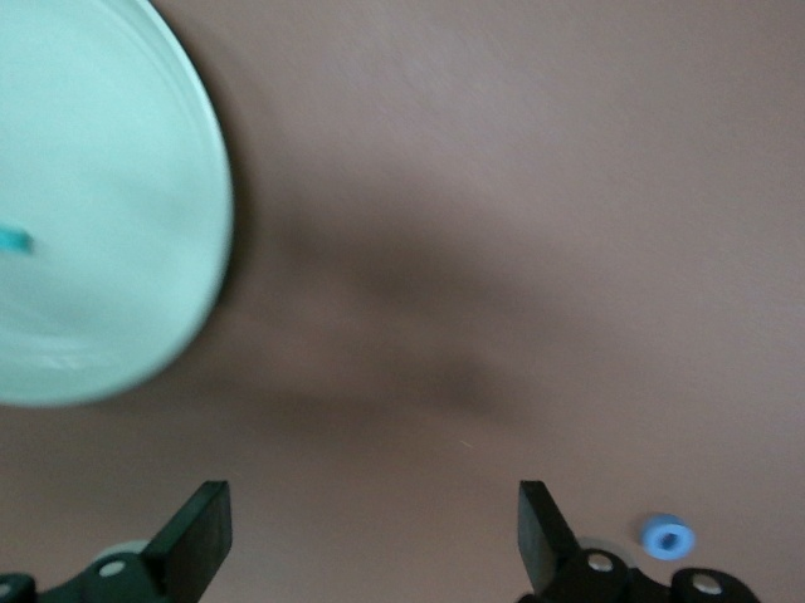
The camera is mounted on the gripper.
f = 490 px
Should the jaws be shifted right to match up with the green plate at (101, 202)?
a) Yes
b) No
b
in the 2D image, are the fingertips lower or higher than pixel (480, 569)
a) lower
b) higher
b
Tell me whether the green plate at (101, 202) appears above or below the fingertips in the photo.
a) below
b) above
b
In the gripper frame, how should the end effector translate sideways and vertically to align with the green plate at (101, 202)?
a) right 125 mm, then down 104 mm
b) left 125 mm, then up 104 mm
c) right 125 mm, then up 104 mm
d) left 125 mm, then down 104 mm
b
